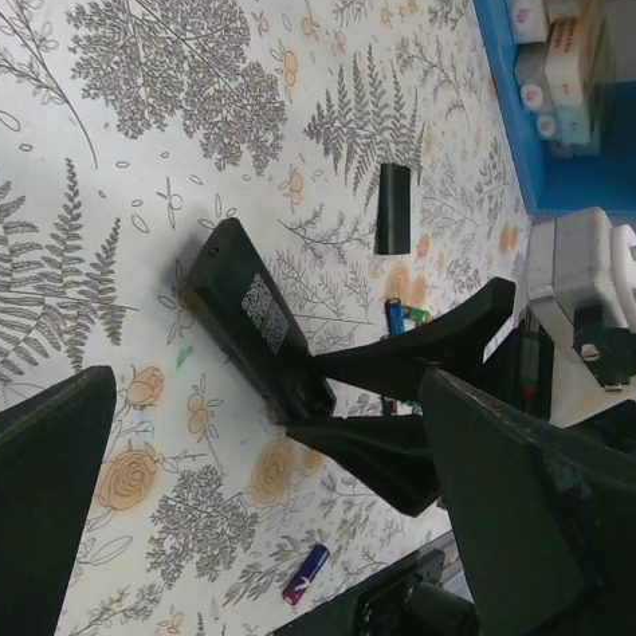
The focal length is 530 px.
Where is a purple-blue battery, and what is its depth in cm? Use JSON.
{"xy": [320, 554], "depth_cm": 35.3}
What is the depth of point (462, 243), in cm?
49.9
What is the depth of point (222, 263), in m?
0.213
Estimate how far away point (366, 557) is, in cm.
43.2
